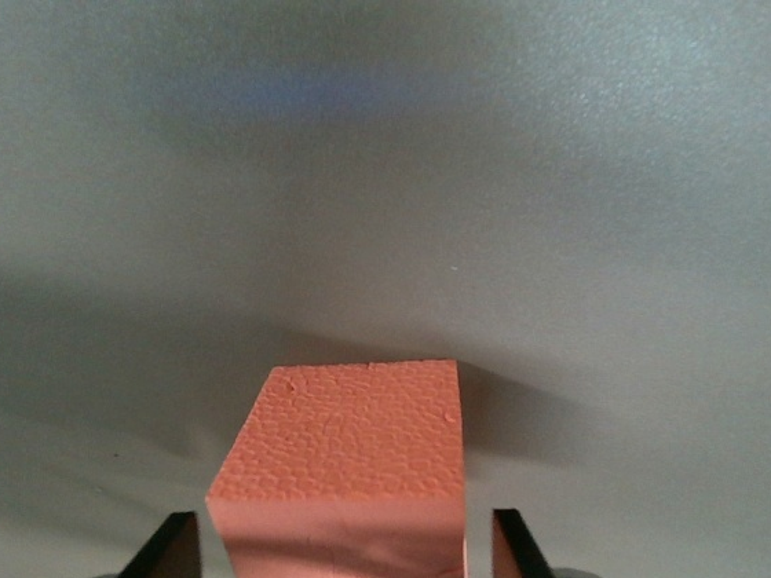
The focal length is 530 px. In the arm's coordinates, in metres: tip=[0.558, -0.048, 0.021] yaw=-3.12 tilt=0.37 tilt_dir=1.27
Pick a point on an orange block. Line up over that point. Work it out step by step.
Orange block: at (353, 469)
Going straight down, the gripper lands at: (347, 526)
Offset right in the image ≈ 0.007 m
Offset up in the image ≈ 0.039 m
Image right, in the arm's axes = (cos(yaw), sin(yaw)) = (cos(-3.12), sin(-3.12)) = (-1.000, -0.022)
Image up, in the arm's axes = (-sin(yaw), cos(yaw)) = (0.022, -1.000)
Move = offset right × image right + offset up × image up = 0.007 × (-1.000, -0.022) + 0.039 × (0.022, -1.000) = (-0.006, -0.039) m
Target = tip + move = (0.558, -0.048) + (-0.006, -0.039) = (0.552, -0.087) m
Length of the move = √((-0.006)² + (-0.039)²) = 0.039 m
Already lined up (within 0.02 m)? 0.039 ≥ 0.02, so no
